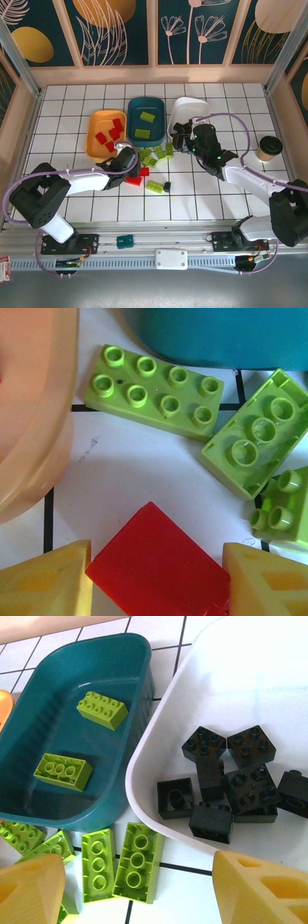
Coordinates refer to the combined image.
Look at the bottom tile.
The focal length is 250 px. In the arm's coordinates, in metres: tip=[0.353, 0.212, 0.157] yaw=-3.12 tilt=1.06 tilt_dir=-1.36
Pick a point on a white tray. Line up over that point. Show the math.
White tray: pixel (144, 770)
Where the gripper would land: (193, 903)
Offset right in the picture ≈ -0.022 m
Offset up in the picture ≈ 0.102 m
Picture right, in the arm's axes = (cos(yaw), sin(yaw)) = (cos(-3.12), sin(-3.12)) = (-1.000, -0.022)
Picture up, in the arm's axes = (-sin(yaw), cos(yaw)) = (0.022, -1.000)
Move = offset right × picture right + offset up × picture up = -0.022 × (-1.000, -0.022) + 0.102 × (0.022, -1.000) = (0.024, -0.102) m
Target = tip + move = (0.353, 0.212) + (0.024, -0.102) = (0.377, 0.110) m
Length of the move = √(0.024² + (-0.102)²) = 0.105 m
Already lined up (within 0.02 m)? 0.105 ≥ 0.02, so no
